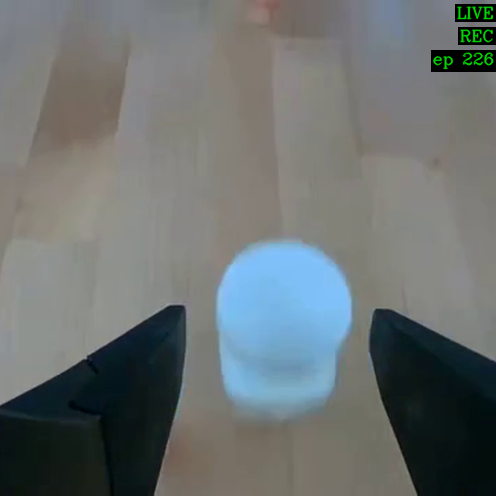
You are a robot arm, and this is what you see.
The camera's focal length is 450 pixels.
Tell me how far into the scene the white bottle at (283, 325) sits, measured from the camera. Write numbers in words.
Twelve centimetres.
